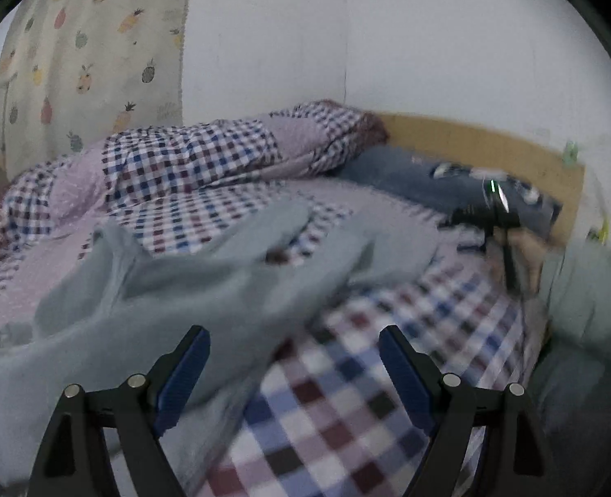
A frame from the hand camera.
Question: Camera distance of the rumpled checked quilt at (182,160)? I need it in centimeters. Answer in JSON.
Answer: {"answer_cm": 71.5}

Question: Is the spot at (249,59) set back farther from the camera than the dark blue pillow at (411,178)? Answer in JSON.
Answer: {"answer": true}

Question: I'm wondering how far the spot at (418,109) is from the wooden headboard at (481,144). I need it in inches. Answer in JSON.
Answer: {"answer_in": 16.7}

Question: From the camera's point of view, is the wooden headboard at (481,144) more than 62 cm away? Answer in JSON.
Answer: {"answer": true}

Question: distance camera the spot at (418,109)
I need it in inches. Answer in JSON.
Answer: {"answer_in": 43.2}

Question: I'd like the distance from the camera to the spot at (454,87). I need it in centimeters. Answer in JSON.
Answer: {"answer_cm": 89.0}

